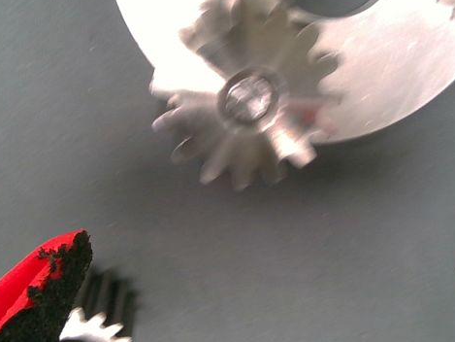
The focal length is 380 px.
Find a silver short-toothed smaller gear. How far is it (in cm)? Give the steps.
Pixel: (256, 123)
Edges: (230, 170), (279, 6)
Size in pixels = √((279 − 230)² + (170 − 6)²) = 171 px
Actual size ≈ 4.4 cm
Distance from the camera = focal length × actual size ÷ size in pixels = 380 × 4.4 ÷ 171 = 9.8 cm
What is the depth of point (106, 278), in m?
0.164
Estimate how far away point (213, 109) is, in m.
0.099
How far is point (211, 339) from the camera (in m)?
0.189
